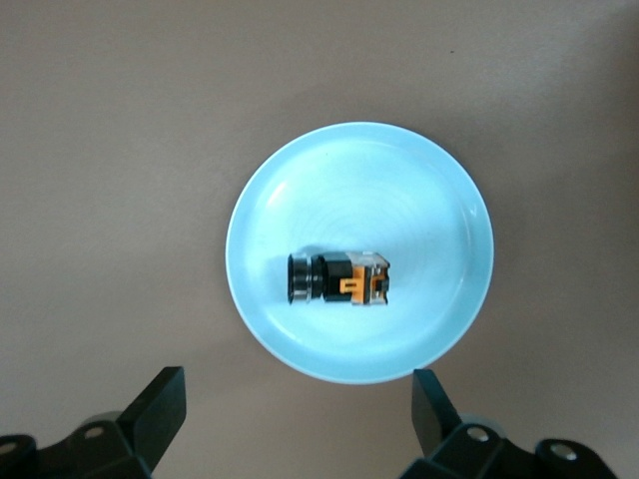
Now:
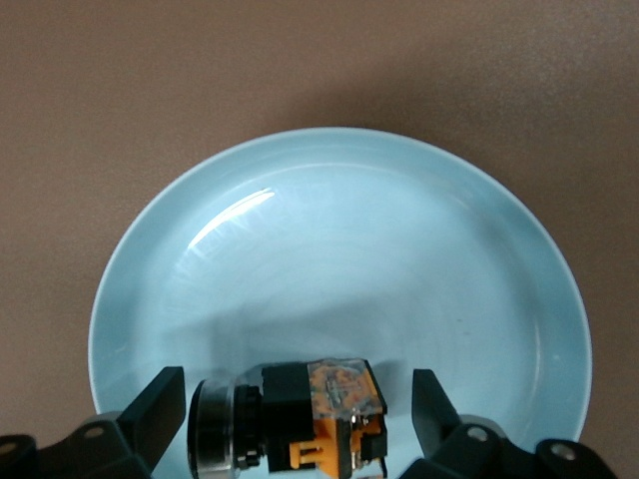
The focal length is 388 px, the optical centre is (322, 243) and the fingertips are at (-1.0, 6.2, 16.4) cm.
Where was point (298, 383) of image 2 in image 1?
[342, 255]
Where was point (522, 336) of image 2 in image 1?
[462, 239]
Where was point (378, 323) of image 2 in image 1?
[384, 231]
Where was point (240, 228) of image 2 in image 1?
[311, 174]
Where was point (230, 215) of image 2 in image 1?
[306, 167]
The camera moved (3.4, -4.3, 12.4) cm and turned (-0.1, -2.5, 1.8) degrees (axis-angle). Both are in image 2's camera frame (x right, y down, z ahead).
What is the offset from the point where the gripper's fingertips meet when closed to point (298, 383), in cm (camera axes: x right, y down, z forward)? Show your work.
Match in image 1: (342, 255)
Lens distortion: small
With the camera's turn undone = (342, 255) rotated by (0.1, 2.5, -1.8) degrees = (359, 253)
Parallax in y = 253 - 383 = -130 px
Pixels from centre = 253 - 243 = 10 px
Depth = (focal length * move down - pixels from centre * move ahead) / parallax = (388 * (-4.3) - 10 * 12.4) / (-130) = (-1668.4 - 124) / (-130) = -1792.4 / (-130) = 13.8 cm
Right of the camera = (x - centre x) * depth / focal length = (298 - 322) * 13.8 / 388 = -0.9 cm
Down from the camera = (y - centre y) * depth / focal length = (383 - 243) * 13.8 / 388 = 5.0 cm
From the fingertips = (right, down, depth) - fingertips = (-0.9, 5.0, 13.8) - (-1.0, 6.2, 16.4) = (0.1, -1.2, -2.6) cm
Between the fingers? maybe
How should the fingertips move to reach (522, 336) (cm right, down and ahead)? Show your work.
Match in image 1: (462, 239)
Lens distortion: small
With the camera's turn undone = (462, 239) rotated by (0.1, 2.5, -1.8) degrees = (481, 234)
Parallax in y = 234 - 336 = -102 px
Pixels from centre = 234 - 243 = -9 px
Depth = (focal length * move down - pixels from centre * move ahead) / parallax = (388 * (-4.3) - (-9) * 12.4) / (-102) = (-1668.4 - (-111.6)) / (-102) = -1556.8 / (-102) = 15.3 cm
Right of the camera = (x - centre x) * depth / focal length = (522 - 322) * 15.3 / 388 = 7.9 cm
Down from the camera = (y - centre y) * depth / focal length = (336 - 243) * 15.3 / 388 = 3.7 cm
From the fingertips = (right, down, depth) - fingertips = (7.9, 3.7, 15.3) - (-1.0, 6.2, 16.4) = (8.9, -2.5, -1.1) cm
Between the fingers? no
